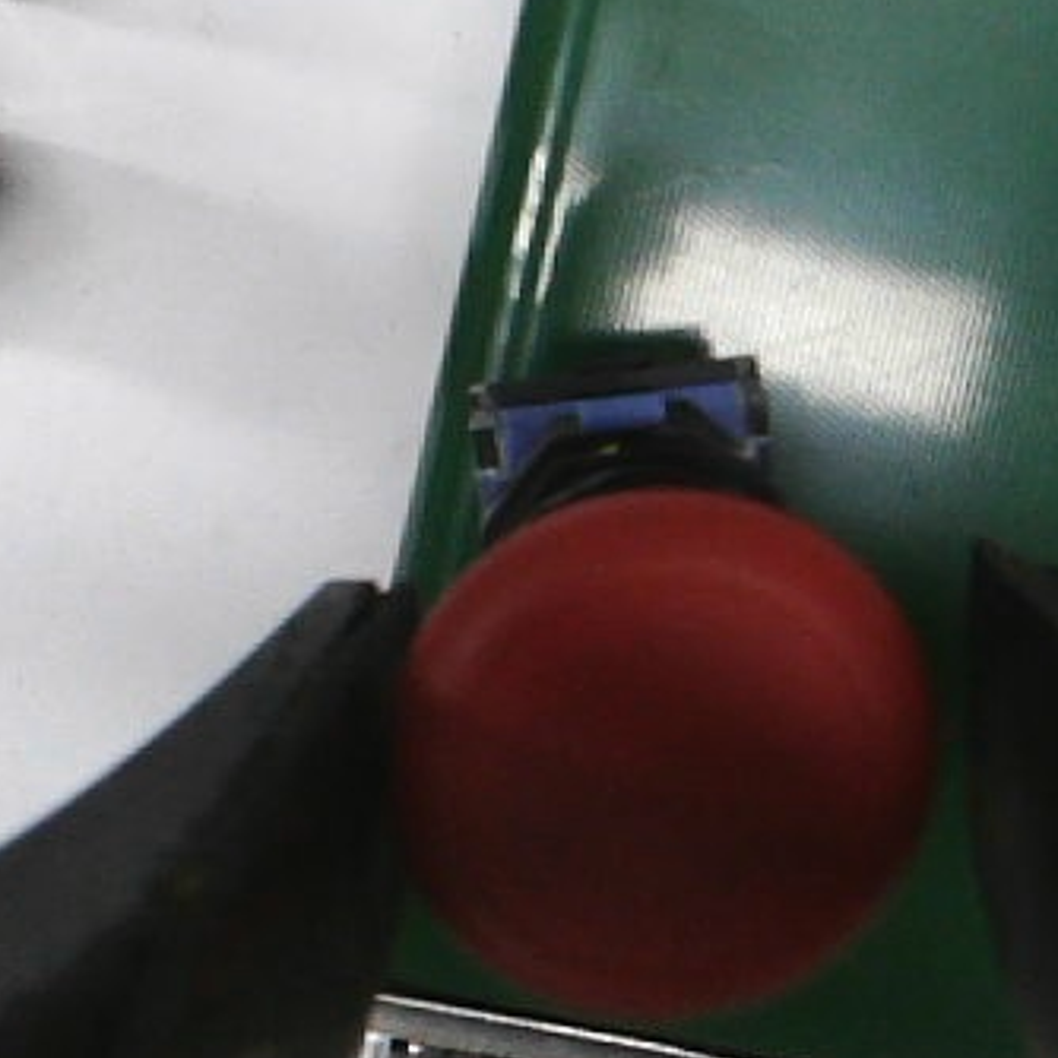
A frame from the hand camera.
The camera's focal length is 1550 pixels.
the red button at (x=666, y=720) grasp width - 3.6 cm
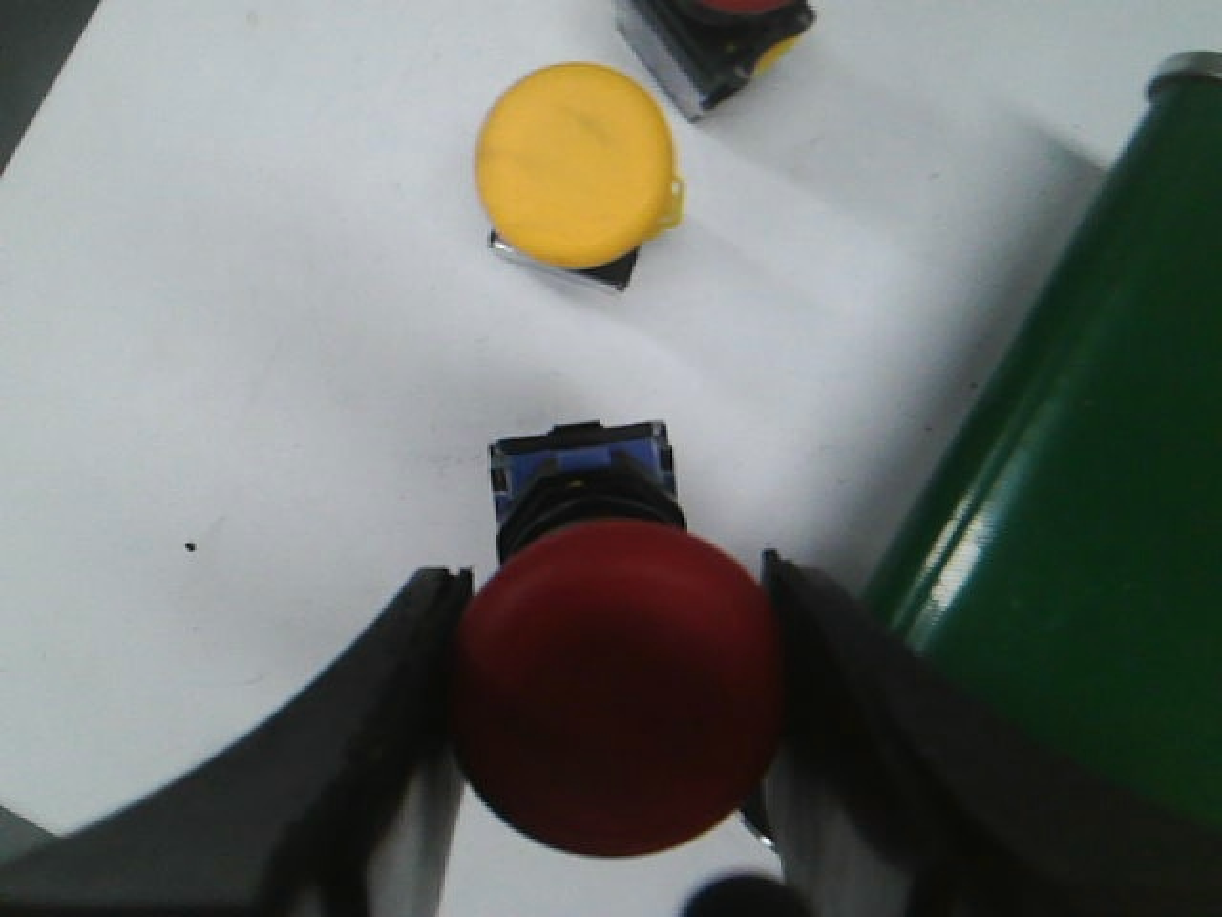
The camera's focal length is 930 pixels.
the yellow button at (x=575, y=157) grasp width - 3.8 cm
